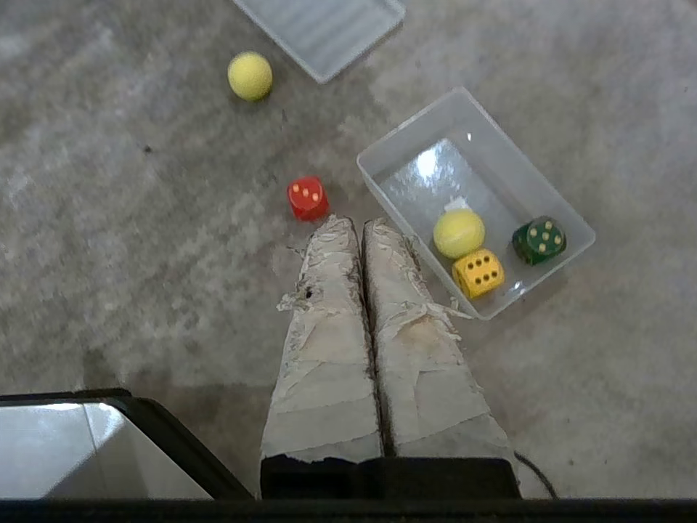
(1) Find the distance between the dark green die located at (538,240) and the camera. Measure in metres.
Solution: About 0.602 metres
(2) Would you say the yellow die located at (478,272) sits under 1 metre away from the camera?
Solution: Yep
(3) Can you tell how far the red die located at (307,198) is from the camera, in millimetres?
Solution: About 624 millimetres
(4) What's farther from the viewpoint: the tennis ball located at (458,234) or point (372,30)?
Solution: Point (372,30)
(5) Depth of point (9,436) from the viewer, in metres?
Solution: About 0.376 metres
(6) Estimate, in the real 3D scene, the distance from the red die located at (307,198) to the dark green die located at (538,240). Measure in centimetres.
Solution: About 30.1 centimetres
